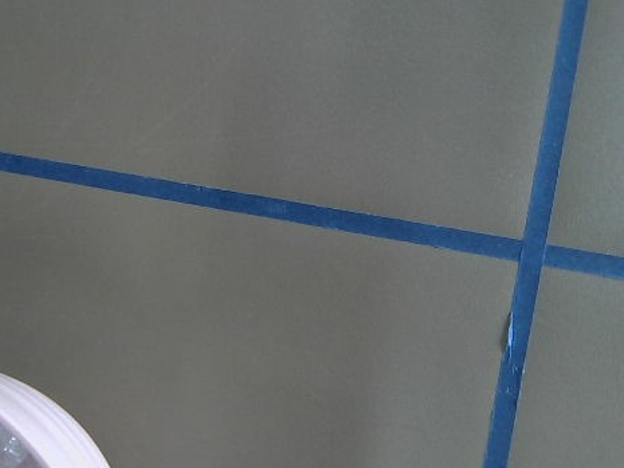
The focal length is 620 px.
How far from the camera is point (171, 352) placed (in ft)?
1.015

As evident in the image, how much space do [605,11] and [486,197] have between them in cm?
10.2

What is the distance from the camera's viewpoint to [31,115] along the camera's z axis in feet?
1.041

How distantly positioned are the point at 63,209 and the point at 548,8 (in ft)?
0.845

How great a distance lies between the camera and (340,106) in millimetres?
303

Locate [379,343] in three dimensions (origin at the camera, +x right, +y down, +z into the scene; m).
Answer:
(0.032, 0.052, 0.300)

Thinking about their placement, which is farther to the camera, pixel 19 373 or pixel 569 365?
pixel 19 373

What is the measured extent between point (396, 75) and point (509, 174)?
71mm

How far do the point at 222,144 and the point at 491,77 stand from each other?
133 mm

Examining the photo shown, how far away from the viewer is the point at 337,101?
30.3cm

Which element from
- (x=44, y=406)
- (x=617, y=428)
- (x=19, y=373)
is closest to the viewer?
(x=44, y=406)

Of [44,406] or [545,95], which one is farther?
[545,95]

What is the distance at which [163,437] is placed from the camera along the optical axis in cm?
30.9

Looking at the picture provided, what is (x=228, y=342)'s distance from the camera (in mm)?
307

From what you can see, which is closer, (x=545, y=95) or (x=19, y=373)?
(x=545, y=95)

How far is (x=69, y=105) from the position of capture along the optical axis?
0.315 meters

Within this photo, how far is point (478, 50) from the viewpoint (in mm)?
297

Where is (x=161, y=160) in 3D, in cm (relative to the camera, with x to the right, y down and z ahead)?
(-7.6, -3.8, 31.1)

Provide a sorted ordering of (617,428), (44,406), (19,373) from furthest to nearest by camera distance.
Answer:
(19,373) → (617,428) → (44,406)

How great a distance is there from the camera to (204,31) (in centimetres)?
30.9

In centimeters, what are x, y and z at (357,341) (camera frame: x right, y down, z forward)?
(2.2, 5.1, 30.1)

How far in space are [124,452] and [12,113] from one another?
7.31 inches

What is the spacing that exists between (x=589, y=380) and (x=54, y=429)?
0.232 meters
